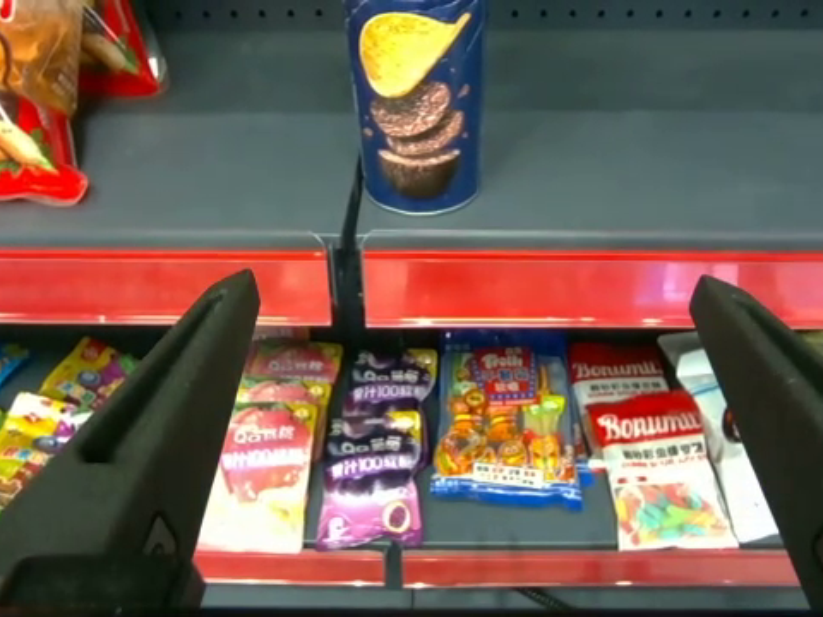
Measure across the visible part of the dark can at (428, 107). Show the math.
True size: about 5.9 cm
Edge pixels: (357, 107), (480, 107)
Size in the image = 480 - 357 = 123 px
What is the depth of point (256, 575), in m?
0.59
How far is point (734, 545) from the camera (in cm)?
58.7
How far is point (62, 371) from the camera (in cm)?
69.3
